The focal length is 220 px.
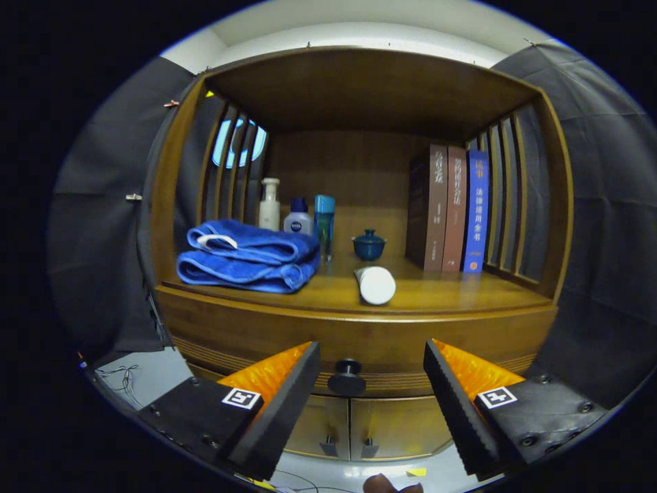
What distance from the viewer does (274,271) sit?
25.4cm

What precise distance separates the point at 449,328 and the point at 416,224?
0.291m

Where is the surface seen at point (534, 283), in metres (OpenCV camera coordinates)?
(0.284, 0.057, 0.212)

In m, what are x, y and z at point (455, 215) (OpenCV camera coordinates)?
(0.219, -0.066, 0.344)

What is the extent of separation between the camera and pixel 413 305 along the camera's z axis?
0.213 meters

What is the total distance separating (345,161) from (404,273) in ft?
1.148

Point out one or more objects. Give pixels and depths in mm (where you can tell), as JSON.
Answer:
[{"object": "wooden cabinet", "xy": [217, 328], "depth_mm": 223}, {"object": "white cylinder", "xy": [376, 284], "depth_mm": 214}, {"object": "tall blue bottle", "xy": [325, 222], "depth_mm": 414}, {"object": "countertop", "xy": [450, 292], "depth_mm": 246}, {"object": "white pump bottle", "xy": [269, 204], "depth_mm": 436}, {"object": "round dark knob", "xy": [345, 374]}]

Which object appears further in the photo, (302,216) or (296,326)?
(302,216)

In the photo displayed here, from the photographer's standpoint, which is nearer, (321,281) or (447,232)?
(321,281)

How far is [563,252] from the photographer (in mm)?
156

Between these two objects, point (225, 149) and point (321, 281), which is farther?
point (225, 149)

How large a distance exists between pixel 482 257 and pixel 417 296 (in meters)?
0.206

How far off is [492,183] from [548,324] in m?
0.307

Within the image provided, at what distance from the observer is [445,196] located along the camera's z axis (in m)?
0.343

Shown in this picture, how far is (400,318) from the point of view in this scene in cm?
19.3

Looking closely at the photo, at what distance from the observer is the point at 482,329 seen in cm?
17.5

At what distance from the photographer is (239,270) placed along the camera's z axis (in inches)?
9.74

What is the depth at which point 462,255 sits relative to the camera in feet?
1.167
